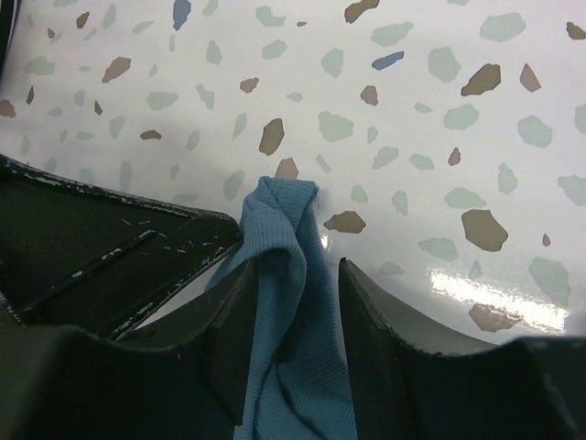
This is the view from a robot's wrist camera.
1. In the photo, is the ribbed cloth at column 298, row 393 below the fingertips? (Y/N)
Y.
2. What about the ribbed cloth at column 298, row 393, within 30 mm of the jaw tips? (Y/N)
N.
